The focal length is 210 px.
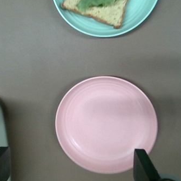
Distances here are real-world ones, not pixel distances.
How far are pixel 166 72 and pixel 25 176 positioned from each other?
380mm

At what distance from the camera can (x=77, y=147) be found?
0.443m

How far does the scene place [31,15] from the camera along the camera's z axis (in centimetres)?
40.6

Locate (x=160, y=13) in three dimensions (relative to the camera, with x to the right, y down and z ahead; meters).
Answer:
(0.130, -0.143, 0.386)

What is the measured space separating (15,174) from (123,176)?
242mm

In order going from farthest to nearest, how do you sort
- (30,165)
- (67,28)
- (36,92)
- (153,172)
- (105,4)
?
(30,165) → (36,92) → (67,28) → (105,4) → (153,172)

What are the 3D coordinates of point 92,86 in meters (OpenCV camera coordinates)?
(0.004, -0.009, 0.421)

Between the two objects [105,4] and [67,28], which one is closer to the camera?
[105,4]

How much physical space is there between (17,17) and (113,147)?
13.03 inches

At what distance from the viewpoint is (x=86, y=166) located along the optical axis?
44.2 cm

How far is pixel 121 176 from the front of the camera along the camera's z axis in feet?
1.497

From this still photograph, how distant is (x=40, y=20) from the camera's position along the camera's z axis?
0.407 m

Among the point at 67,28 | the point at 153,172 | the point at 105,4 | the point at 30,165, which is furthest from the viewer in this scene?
the point at 30,165

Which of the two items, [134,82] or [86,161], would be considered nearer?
[134,82]

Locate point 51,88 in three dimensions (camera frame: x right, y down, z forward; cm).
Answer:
(-8.1, -0.5, 43.2)

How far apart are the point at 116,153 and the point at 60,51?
241 mm

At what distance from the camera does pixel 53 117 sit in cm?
44.4

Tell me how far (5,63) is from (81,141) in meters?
0.229

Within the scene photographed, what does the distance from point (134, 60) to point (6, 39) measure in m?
0.262

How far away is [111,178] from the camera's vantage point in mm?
459

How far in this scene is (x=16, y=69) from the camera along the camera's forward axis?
0.431 meters

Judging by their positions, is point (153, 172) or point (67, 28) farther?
point (67, 28)

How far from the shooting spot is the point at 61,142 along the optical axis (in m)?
0.431
